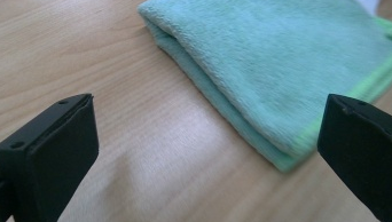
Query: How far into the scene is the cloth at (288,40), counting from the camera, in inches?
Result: Its depth is about 5.8 in.
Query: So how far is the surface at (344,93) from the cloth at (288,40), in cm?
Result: Close to 4.3 cm.
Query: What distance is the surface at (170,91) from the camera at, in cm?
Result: The surface at (170,91) sits about 14.1 cm away.
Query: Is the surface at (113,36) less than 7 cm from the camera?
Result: no
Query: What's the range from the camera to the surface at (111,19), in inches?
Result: About 6.4 in.
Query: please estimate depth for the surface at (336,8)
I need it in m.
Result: Depth: 0.162 m.
